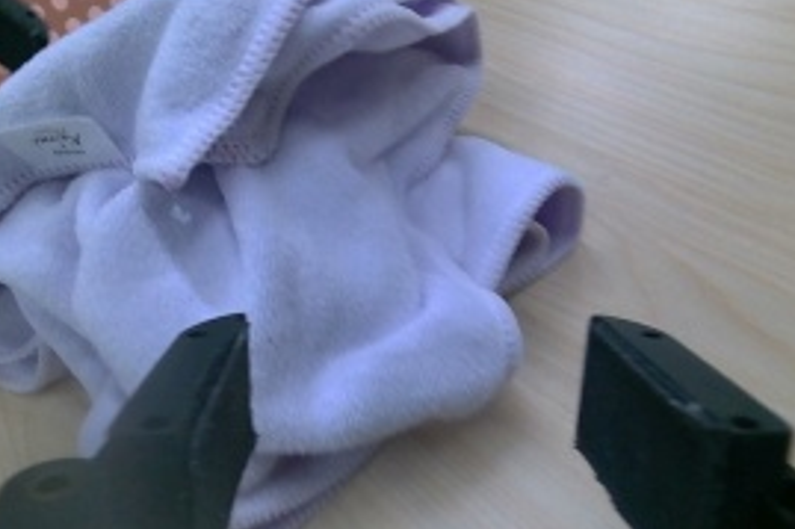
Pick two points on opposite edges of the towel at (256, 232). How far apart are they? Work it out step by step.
True size ≈ 19.4 cm
Edges: (20, 392), (478, 83)
Apparent size = √((478 - 20)² + (392 - 83)²) = 552 px
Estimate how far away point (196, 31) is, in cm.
16.6
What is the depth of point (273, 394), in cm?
16.1
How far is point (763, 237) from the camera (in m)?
0.205
